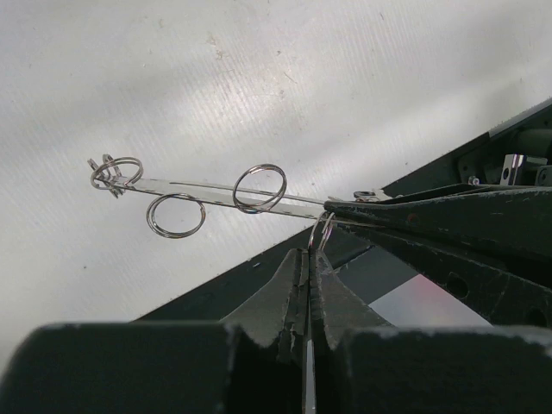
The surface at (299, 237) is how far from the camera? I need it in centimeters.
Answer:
40.2 cm.
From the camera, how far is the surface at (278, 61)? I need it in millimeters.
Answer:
355 mm.
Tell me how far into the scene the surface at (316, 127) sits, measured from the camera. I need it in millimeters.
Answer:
379 mm.
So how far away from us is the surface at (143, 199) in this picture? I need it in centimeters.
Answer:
35.1 cm.
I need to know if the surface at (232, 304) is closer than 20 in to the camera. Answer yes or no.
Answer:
Yes.
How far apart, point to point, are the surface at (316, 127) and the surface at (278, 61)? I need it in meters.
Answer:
0.073 m.
